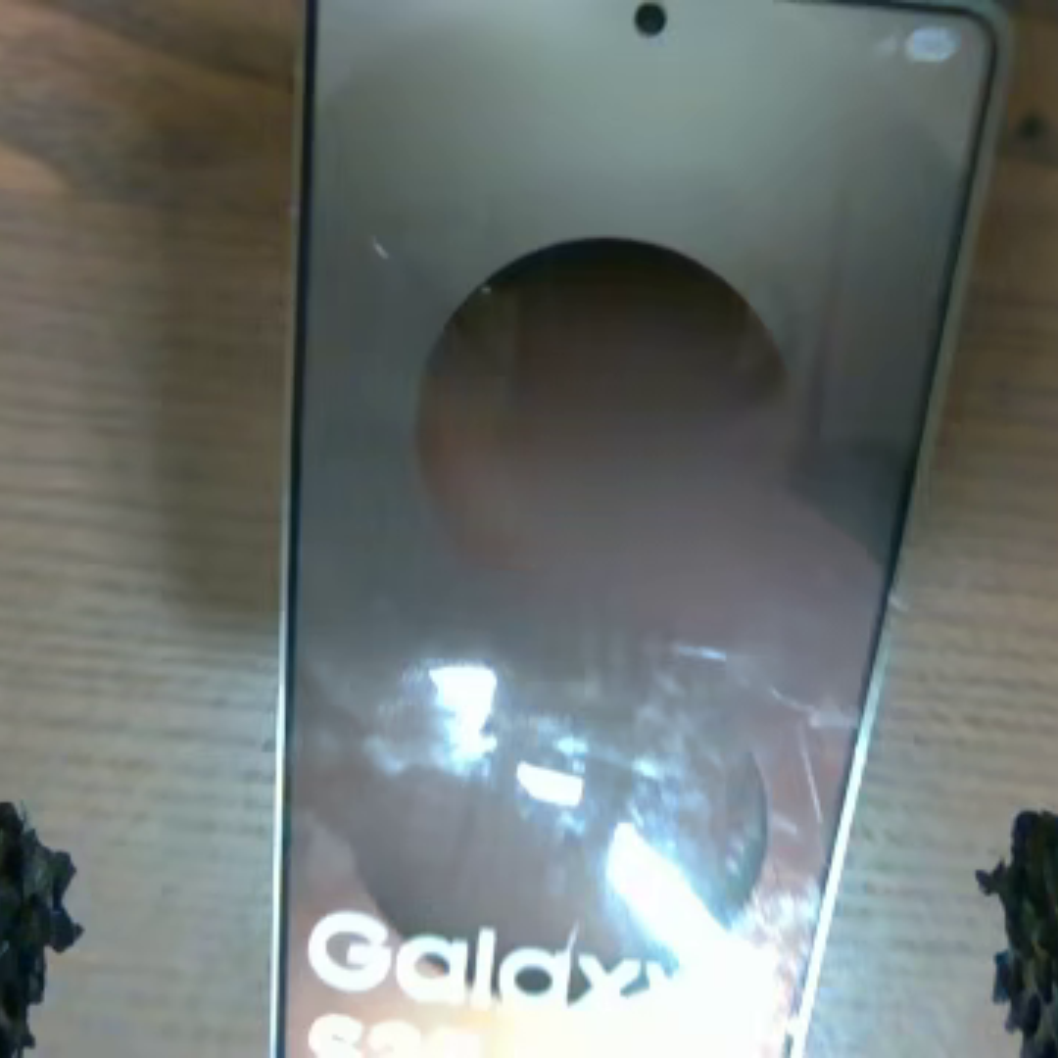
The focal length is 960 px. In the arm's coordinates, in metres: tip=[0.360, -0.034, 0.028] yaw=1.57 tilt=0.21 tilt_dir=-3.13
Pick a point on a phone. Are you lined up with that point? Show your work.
Phone: pixel (598, 530)
Going straight down, the gripper lands at: (538, 727)
Offset right in the image ~ 0.007 m
Offset up in the image ~ 0.026 m
Image right, in the arm's axes = (cos(yaw), sin(yaw)) = (cos(1.57), sin(1.57)) = (0.001, 1.000)
Image up, in the arm's axes = (-sin(yaw), cos(yaw)) = (-1.000, 0.001)
Move = offset right * image right + offset up * image up = 0.007 * (0.001, 1.000) + 0.026 * (-1.000, 0.001) = (-0.026, 0.007) m
New position = tip + move = (0.360, -0.034) + (-0.026, 0.007) = (0.334, -0.027) m
Distance to move = sqrt((-0.026)**2 + 0.007**2) = 0.027 m
Lined up (within 0.02 m)? 0.027 >= 0.02, so no
